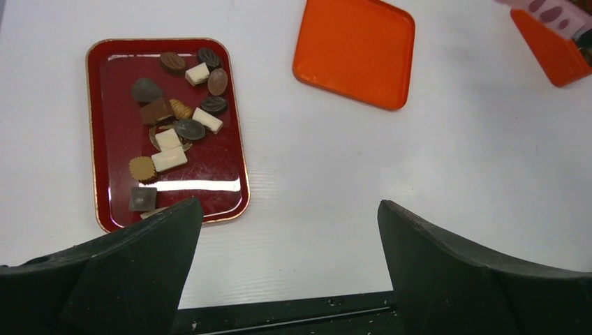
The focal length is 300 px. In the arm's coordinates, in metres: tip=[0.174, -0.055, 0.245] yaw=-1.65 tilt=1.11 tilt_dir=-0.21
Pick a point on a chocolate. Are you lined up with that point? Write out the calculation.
Chocolate: at (218, 76)
Spot straight below the gripper: (250, 221)
Error right in the picture ~ -0.050 m
Error up in the picture ~ 0.182 m
Picture right, in the arm's axes = (cos(yaw), sin(yaw)) = (cos(-1.65), sin(-1.65)) = (-0.079, -0.997)
Picture up, in the arm's axes = (-sin(yaw), cos(yaw)) = (0.997, -0.079)
Move = error right * picture right + error up * picture up = -0.050 * (-0.079, -0.997) + 0.182 * (0.997, -0.079) = (0.185, 0.035) m
Goal = tip + move = (0.174, -0.055) + (0.185, 0.035) = (0.359, -0.020) m
Distance to move = sqrt(0.185**2 + 0.035**2) = 0.188 m
Lined up (within 0.02 m)? 0.188 >= 0.02, so no
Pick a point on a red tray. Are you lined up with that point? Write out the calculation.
Red tray: at (122, 59)
Spot straight below the gripper: (250, 221)
Error right in the picture ~ -0.169 m
Error up in the picture ~ 0.198 m
Picture right, in the arm's axes = (cos(yaw), sin(yaw)) = (cos(-1.65), sin(-1.65)) = (-0.079, -0.997)
Picture up, in the arm's axes = (-sin(yaw), cos(yaw)) = (0.997, -0.079)
Move = error right * picture right + error up * picture up = -0.169 * (-0.079, -0.997) + 0.198 * (0.997, -0.079) = (0.211, 0.153) m
Goal = tip + move = (0.174, -0.055) + (0.211, 0.153) = (0.385, 0.098) m
Distance to move = sqrt(0.211**2 + 0.153**2) = 0.261 m
Lined up (within 0.02 m)? 0.261 >= 0.02, so no
